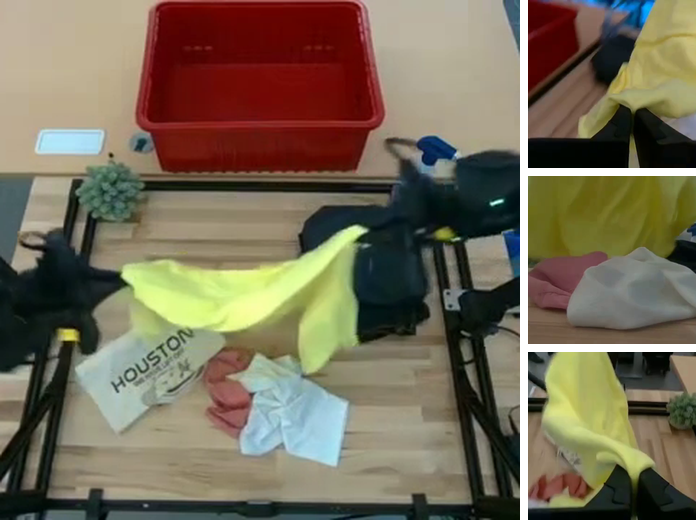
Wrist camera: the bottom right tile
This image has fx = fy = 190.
<question>What's the camera-distance offset of the spot at pixel column 625, row 373 beyond the spot at pixel column 640, row 492? Tell me briefly.</question>
<answer>It's 239 cm deeper.</answer>
<question>What's the camera-distance offset of the spot at pixel column 687, row 474 beyond the yellow T-shirt at pixel column 628, row 461? Tell me briefly.</question>
<answer>It's 53 cm deeper.</answer>
<question>What's the camera-distance offset of the spot at pixel column 648, row 400 beyond the spot at pixel column 625, row 466? Tell me briefly.</question>
<answer>It's 79 cm deeper.</answer>
<question>depth from camera for the spot at pixel column 632, row 380
Tell me briefly.</question>
<answer>Somewhere near 237 cm.</answer>
<question>Tell me how far into the scene the spot at pixel column 666, row 376 sits, measured from the camera. Tell me briefly.</question>
<answer>That's 249 cm.</answer>
<question>In three-dimensional space, how far apart are the spot at pixel column 648, row 400 and the yellow T-shirt at pixel column 628, row 461? Tell me briefly.</question>
<answer>Looks like 82 cm.</answer>
